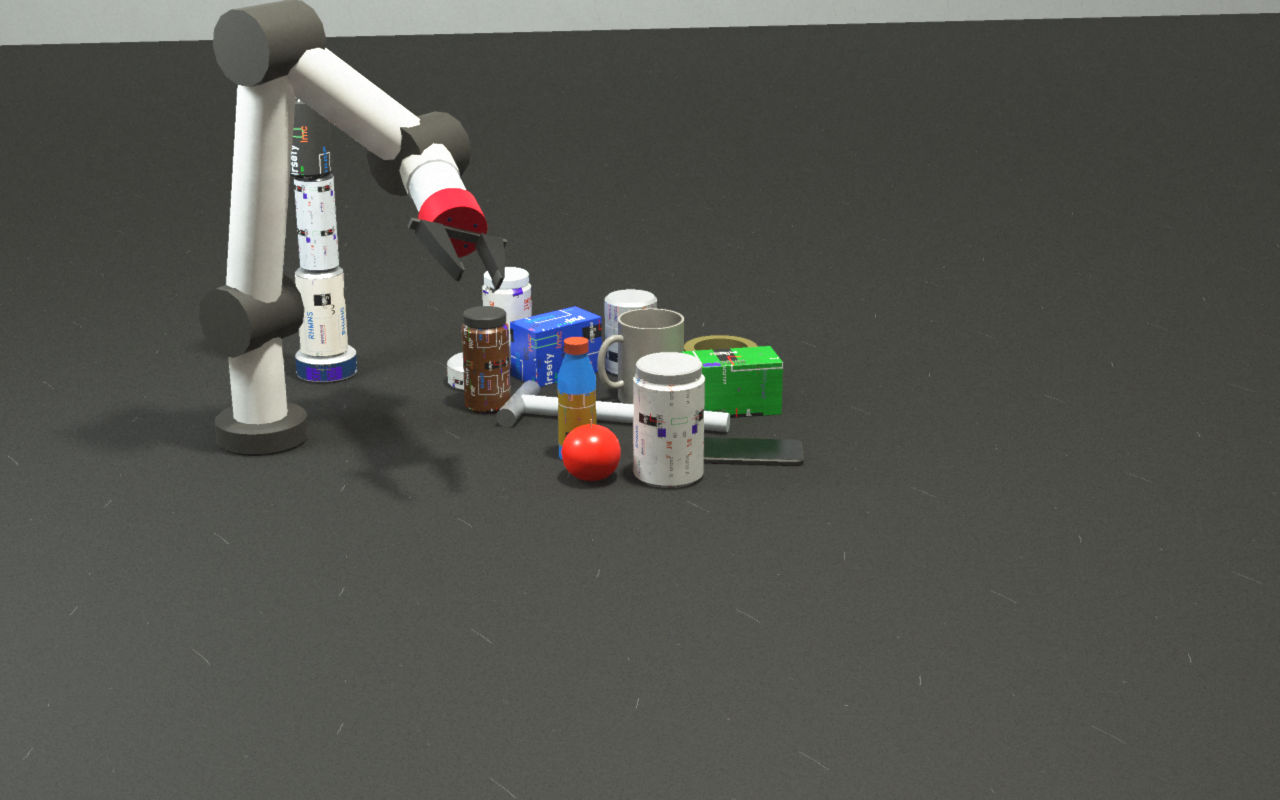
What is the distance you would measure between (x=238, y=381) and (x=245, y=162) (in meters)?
0.289

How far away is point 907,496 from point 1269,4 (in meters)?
4.326

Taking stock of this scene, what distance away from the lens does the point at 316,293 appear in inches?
93.45

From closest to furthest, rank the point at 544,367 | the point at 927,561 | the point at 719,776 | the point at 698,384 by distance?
1. the point at 719,776
2. the point at 927,561
3. the point at 698,384
4. the point at 544,367

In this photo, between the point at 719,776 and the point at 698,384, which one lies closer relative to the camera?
the point at 719,776

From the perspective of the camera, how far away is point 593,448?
2060 mm

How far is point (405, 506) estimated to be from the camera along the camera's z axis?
2028 millimetres

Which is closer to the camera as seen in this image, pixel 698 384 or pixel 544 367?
pixel 698 384

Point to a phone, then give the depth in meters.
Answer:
(753, 451), 2.163 meters

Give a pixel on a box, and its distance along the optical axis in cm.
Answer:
(742, 381), 227.6 cm

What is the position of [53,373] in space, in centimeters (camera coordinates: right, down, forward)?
(-83.8, -3.8, 245.9)

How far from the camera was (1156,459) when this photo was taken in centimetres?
215.8

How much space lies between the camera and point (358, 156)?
3753mm

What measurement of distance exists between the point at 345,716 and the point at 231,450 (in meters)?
0.673

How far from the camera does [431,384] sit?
2414 millimetres

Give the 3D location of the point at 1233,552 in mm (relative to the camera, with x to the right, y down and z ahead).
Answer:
(659, 169, 1910)

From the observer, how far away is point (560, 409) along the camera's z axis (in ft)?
7.012

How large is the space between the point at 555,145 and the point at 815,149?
0.580 meters

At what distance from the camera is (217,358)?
2518 mm
